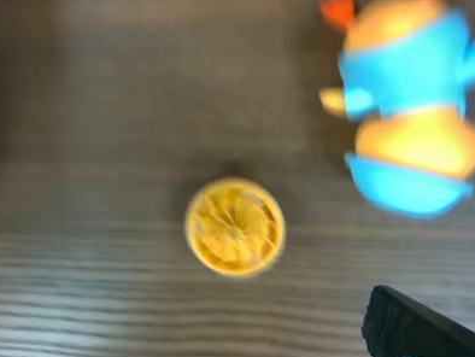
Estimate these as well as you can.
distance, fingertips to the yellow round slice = 11 centimeters
